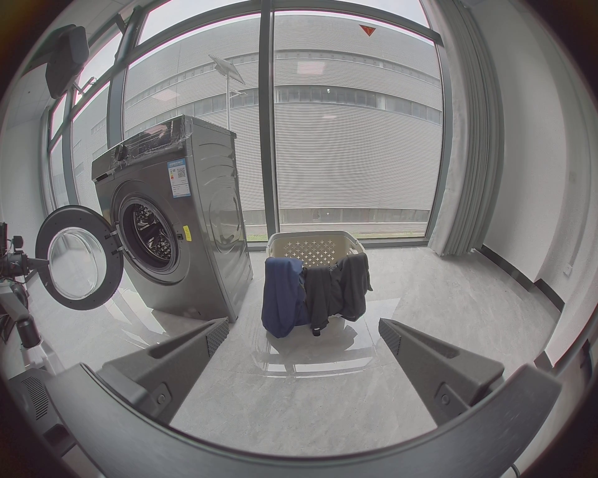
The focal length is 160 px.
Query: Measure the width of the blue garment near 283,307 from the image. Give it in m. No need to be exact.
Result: 0.15 meters
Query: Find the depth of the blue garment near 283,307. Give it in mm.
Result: 563 millimeters
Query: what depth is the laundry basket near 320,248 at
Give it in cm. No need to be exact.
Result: 81 centimeters
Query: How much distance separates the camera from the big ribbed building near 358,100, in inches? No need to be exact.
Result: 35 inches
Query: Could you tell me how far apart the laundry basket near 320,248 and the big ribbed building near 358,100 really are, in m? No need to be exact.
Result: 1.08 meters
